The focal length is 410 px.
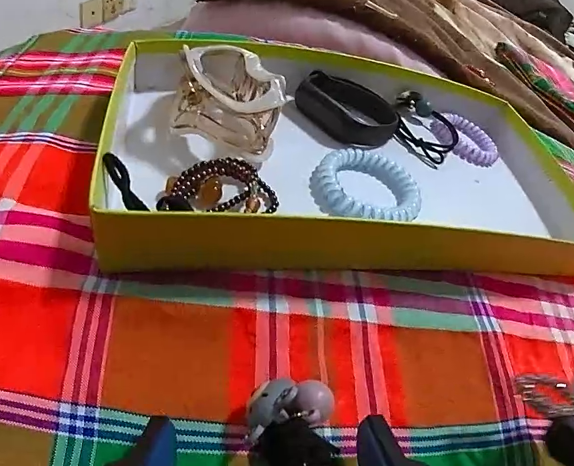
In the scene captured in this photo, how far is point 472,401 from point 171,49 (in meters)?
0.24

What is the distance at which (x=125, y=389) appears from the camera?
4.65 inches

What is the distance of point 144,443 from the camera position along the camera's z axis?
3.50 inches

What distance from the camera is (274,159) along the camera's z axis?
20.9cm

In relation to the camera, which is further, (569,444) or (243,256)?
(243,256)

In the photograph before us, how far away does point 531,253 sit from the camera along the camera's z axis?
18.1 centimetres

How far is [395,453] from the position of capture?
0.09m

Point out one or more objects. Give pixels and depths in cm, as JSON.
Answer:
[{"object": "plaid cloth", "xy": [5, 327], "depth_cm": 11.8}, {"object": "yellow box", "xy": [338, 244], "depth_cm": 15.5}]

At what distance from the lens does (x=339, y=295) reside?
0.16 m

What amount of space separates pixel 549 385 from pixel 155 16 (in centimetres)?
149.2

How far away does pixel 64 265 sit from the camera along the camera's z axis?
5.54 inches

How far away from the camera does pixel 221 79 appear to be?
217 millimetres

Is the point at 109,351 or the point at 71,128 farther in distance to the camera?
the point at 71,128

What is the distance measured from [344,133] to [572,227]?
165mm

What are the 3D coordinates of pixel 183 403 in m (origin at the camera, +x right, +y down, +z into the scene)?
(-0.033, 0.054, 0.120)

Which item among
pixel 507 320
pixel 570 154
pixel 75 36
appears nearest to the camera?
pixel 507 320

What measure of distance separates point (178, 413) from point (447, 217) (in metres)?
0.17

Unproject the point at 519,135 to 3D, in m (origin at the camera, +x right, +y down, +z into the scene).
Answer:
(0.180, -0.085, 0.280)
